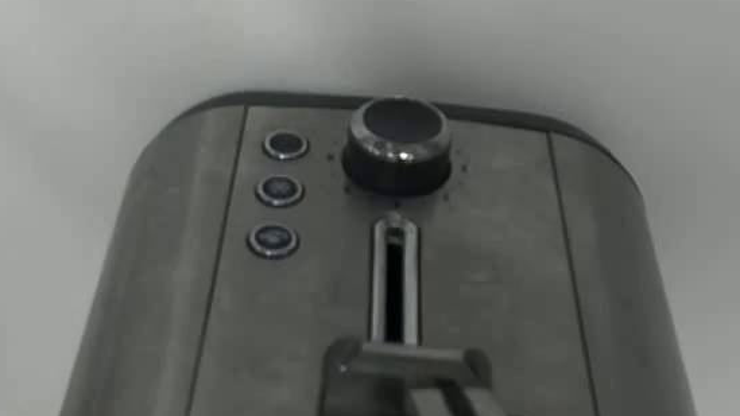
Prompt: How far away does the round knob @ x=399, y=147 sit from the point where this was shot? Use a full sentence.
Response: The distance between the lens and the round knob @ x=399, y=147 is 23.4 cm.

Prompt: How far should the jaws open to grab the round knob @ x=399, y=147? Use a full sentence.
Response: To fit around the round knob @ x=399, y=147, the fingers should spread 2.5 cm.

